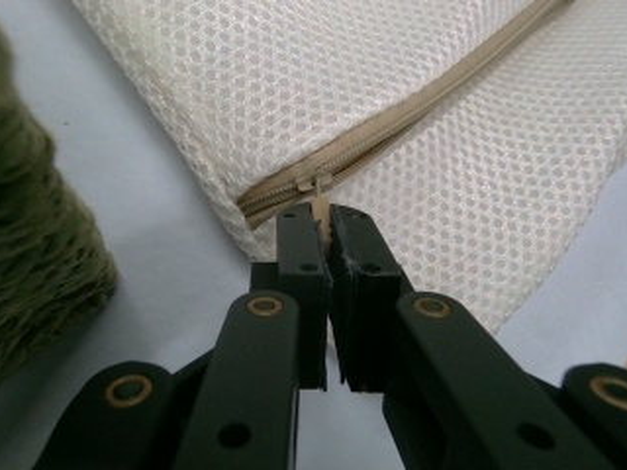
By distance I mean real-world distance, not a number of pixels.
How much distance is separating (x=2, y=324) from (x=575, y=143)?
18.4 centimetres

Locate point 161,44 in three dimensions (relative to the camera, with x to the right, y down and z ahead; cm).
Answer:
(-4.3, -5.4, 11.7)

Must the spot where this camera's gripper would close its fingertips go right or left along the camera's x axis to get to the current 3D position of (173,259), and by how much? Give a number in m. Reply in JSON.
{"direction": "left", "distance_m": 0.042}

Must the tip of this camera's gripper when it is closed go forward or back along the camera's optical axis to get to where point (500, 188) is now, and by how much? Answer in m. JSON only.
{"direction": "forward", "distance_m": 0.035}

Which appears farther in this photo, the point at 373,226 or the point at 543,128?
the point at 543,128

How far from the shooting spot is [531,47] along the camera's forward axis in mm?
182

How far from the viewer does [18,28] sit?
123mm

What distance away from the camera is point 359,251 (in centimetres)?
8.6

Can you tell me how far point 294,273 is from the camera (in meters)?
0.08

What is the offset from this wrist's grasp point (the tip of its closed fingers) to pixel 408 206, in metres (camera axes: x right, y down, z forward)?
(0.029, -0.011, 0.023)

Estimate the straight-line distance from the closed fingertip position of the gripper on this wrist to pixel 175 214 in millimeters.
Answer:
46

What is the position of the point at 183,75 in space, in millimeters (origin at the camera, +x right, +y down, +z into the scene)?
(-37, -45, 116)

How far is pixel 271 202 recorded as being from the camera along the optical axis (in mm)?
117

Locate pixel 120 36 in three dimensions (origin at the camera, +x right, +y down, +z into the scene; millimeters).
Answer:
(-55, -56, 116)

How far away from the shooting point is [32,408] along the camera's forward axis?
104 mm

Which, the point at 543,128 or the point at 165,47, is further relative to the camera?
the point at 543,128

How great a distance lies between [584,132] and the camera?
0.546 feet

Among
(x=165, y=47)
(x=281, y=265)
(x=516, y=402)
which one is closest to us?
(x=516, y=402)

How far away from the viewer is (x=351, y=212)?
0.347ft

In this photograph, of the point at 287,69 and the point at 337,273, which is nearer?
the point at 337,273

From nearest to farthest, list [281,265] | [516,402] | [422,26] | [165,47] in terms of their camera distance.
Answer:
1. [516,402]
2. [281,265]
3. [165,47]
4. [422,26]

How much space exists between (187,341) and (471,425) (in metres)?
0.09

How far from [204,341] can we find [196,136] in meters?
0.06

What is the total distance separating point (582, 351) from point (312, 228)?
123 millimetres

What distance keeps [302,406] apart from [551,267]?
0.09m

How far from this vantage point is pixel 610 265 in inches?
6.80

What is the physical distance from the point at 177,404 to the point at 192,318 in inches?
2.52
